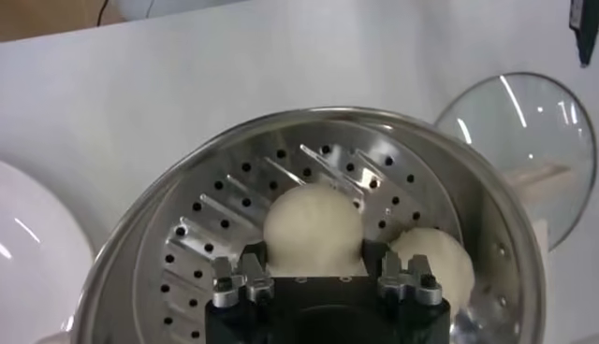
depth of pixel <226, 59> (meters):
0.356
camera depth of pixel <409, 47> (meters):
0.392
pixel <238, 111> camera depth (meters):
0.368
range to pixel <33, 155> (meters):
0.337
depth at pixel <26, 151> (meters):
0.335
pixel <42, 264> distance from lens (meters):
0.350
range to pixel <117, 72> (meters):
0.339
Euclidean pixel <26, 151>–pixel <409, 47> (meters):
0.465
